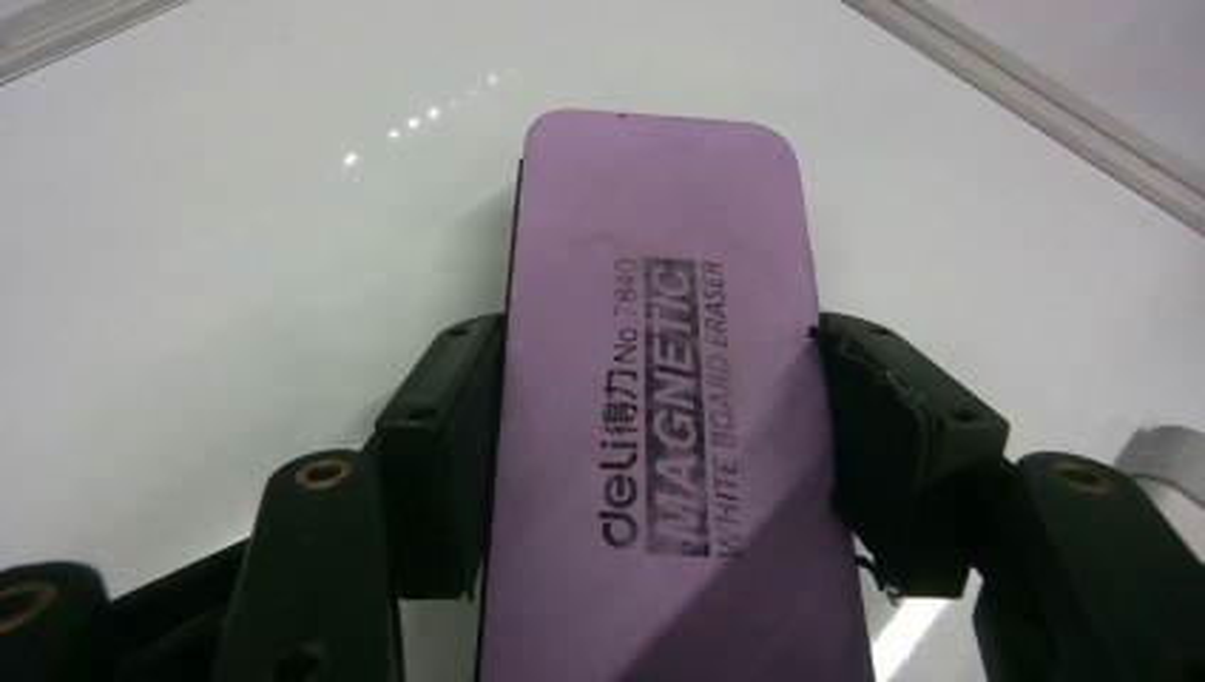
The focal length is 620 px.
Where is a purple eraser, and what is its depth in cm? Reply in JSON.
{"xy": [672, 575], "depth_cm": 7.6}
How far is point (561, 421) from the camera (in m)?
0.082
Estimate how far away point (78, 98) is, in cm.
14.6
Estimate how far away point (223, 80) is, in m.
0.151
